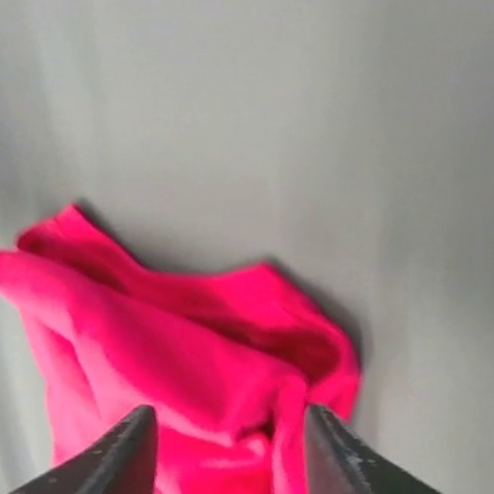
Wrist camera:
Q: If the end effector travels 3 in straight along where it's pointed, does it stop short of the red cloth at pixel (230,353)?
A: no
